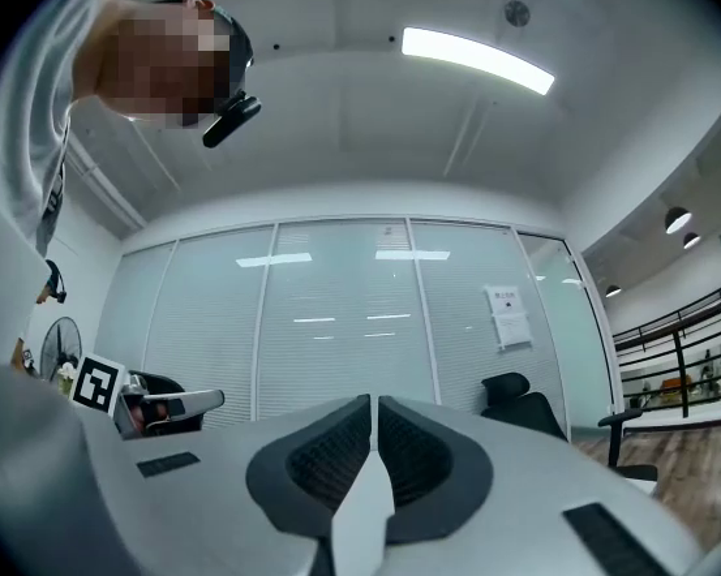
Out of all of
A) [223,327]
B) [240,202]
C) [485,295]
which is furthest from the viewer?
[240,202]

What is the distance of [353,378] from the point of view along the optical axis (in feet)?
3.759

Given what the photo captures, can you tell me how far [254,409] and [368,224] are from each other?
1.650m

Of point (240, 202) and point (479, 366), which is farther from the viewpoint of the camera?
point (240, 202)

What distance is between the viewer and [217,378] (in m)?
1.125

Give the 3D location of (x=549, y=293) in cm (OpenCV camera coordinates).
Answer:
(187.8, 4.1, 148.0)

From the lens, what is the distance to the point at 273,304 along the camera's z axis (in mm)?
1359

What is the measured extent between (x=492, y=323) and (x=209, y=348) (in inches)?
83.57

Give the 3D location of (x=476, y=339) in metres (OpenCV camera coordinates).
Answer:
(0.835, 0.369, 1.257)

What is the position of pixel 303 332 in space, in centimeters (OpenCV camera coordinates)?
(-38.4, 29.8, 127.0)

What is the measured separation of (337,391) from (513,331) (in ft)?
4.522

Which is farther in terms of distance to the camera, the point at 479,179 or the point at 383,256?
the point at 479,179

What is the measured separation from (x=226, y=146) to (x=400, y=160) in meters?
2.282

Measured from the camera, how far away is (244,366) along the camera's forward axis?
1.169 m

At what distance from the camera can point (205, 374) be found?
3.706 feet

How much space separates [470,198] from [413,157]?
923 millimetres

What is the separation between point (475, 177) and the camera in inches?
83.54

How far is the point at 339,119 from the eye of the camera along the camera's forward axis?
6.335ft

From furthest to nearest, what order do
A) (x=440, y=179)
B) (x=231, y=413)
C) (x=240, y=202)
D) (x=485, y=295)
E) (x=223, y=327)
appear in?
(x=440, y=179) > (x=240, y=202) > (x=485, y=295) > (x=223, y=327) > (x=231, y=413)

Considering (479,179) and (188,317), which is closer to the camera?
(188,317)

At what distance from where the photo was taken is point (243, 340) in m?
1.245

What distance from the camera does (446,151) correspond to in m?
2.238

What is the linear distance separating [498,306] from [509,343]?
301 millimetres
